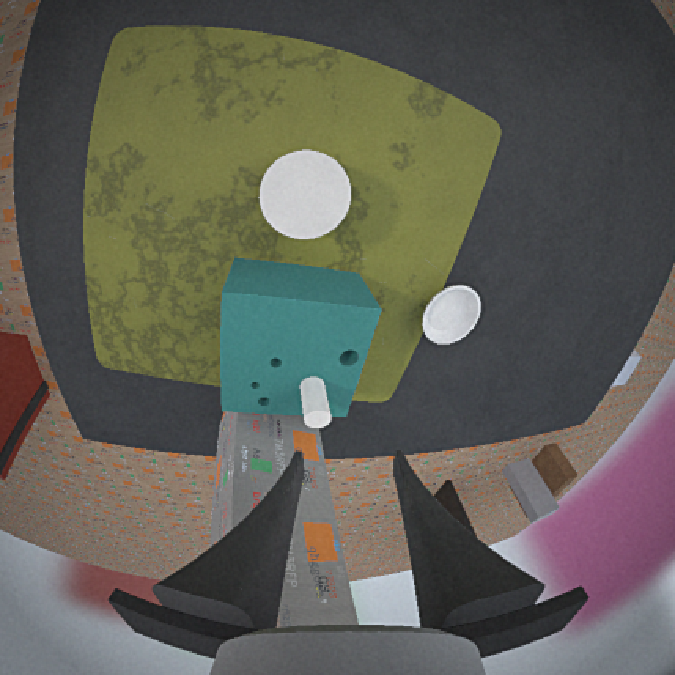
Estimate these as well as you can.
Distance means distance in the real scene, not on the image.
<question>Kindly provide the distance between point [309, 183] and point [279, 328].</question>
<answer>3.5 inches.</answer>
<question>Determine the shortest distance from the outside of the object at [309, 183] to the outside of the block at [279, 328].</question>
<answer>1.3 inches.</answer>
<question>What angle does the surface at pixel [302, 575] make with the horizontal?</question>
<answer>90 deg.</answer>
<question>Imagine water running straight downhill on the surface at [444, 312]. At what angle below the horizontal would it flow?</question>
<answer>0 deg.</answer>
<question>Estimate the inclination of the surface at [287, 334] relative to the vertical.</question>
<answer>90 deg.</answer>
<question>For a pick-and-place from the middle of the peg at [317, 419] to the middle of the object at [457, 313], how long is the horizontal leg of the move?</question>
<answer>5.4 inches.</answer>
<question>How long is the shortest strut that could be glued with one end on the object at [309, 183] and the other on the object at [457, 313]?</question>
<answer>4.6 inches.</answer>
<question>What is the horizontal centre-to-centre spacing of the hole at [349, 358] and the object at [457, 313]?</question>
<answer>4.3 inches.</answer>
